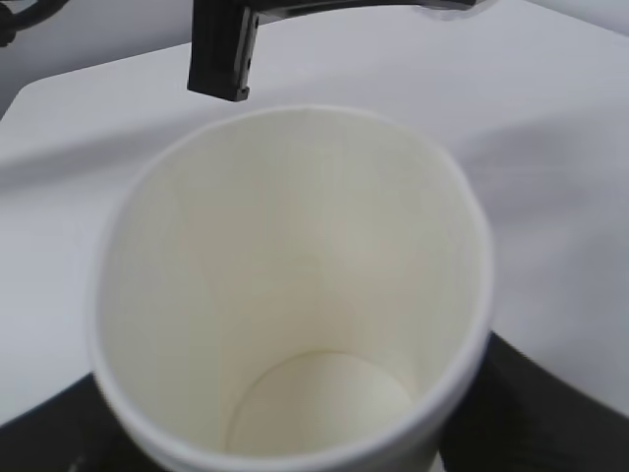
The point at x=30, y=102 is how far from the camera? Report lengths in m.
Estimated at 0.601 m.
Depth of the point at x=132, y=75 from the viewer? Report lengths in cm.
Roughly 61.4 cm.
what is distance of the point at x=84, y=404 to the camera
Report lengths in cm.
Estimated at 7.2 cm.
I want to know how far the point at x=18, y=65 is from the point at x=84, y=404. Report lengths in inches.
My estimate is 27.8 in.
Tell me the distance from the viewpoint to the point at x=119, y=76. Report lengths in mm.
Roughly 619 mm from the viewpoint.
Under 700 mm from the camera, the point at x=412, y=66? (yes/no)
Yes.
